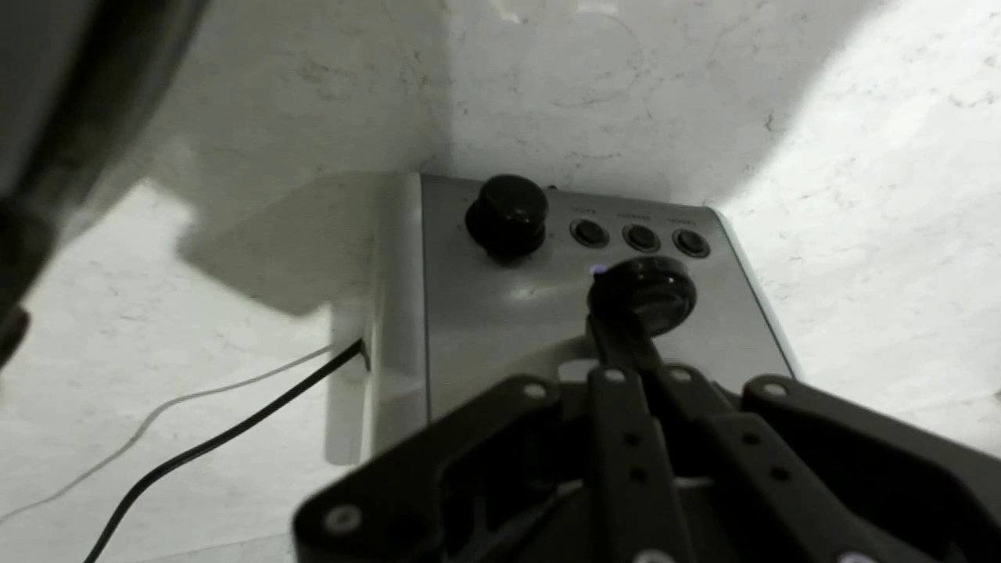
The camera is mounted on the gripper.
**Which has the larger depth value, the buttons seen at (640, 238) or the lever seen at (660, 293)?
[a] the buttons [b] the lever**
[a]

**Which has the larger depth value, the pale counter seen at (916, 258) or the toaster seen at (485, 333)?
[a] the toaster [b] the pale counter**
[b]

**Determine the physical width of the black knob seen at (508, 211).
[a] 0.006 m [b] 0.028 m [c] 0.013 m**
[b]

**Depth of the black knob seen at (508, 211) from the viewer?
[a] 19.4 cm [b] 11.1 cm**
[a]

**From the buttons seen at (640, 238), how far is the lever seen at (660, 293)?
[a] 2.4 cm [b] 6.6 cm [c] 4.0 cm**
[b]

